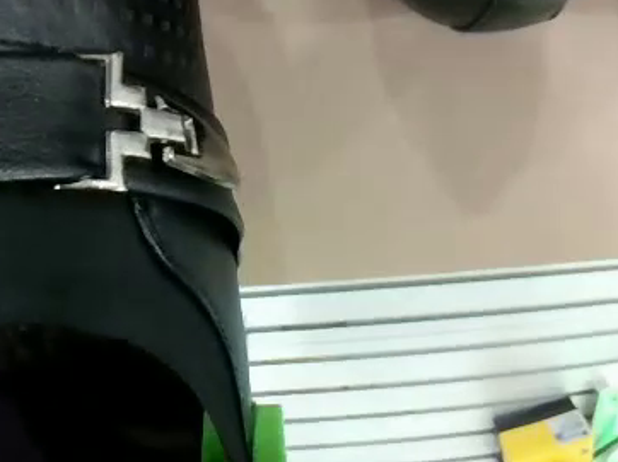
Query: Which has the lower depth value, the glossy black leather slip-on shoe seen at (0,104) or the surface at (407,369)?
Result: the glossy black leather slip-on shoe seen at (0,104)
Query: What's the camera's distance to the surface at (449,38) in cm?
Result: approximately 24.5 centimeters
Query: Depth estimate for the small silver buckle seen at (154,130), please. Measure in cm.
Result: approximately 8.7 centimeters
